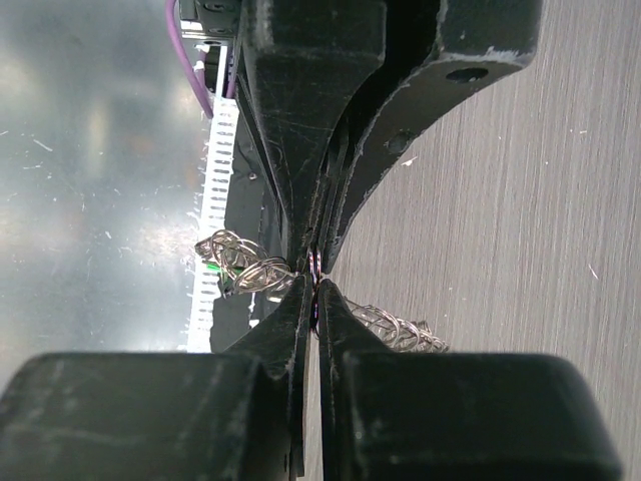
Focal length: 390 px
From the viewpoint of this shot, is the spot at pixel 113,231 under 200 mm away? no
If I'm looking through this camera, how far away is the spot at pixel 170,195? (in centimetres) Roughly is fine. 45 cm
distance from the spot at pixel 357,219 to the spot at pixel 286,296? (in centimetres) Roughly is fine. 37 cm
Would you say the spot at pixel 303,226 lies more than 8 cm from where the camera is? yes
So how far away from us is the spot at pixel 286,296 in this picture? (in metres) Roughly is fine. 0.12 m
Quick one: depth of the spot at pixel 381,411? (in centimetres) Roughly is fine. 3 cm
